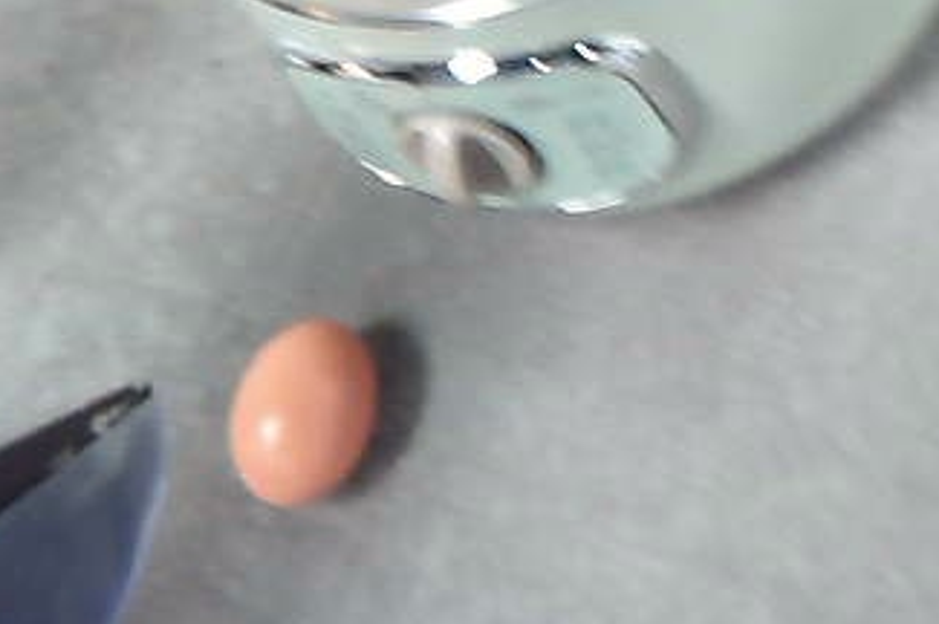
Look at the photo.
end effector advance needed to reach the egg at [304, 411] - 0.23 metres
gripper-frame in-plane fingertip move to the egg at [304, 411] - left: 0.10 metres, down: 0.14 metres
